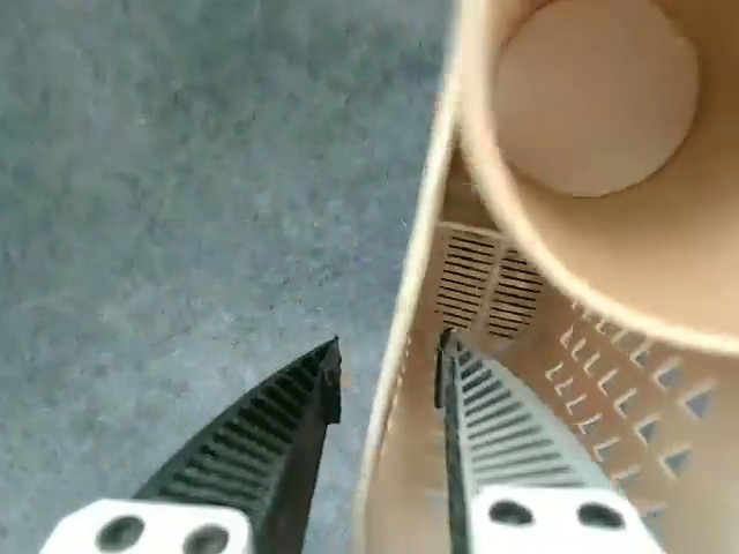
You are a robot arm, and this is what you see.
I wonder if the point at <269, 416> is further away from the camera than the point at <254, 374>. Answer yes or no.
No.

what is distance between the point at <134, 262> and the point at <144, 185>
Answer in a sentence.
The distance of the point at <134, 262> from the point at <144, 185> is about 0.039 m.

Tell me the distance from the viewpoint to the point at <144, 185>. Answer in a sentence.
Measured from the camera, the point at <144, 185> is 0.256 m away.

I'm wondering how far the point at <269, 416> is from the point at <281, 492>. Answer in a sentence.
The point at <281, 492> and the point at <269, 416> are 0.019 m apart.

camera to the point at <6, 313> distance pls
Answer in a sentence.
The range from the camera to the point at <6, 313> is 0.280 m.

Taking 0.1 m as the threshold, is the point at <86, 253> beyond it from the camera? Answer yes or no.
Yes.

